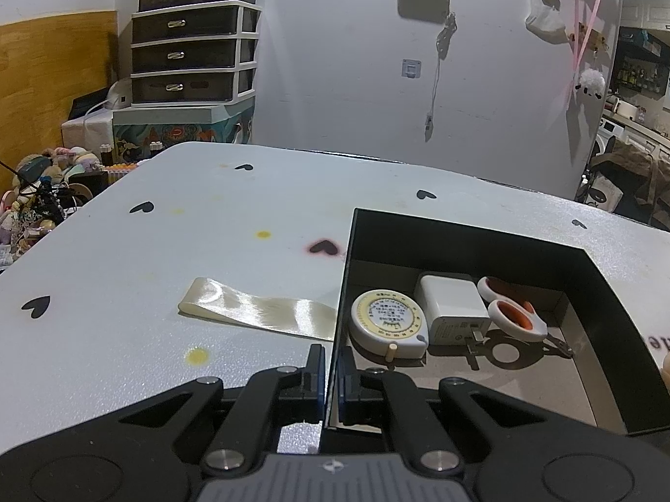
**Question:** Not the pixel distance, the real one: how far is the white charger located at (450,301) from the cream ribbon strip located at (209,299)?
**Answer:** 6.8 inches

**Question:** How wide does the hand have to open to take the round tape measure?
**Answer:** 2.0 inches

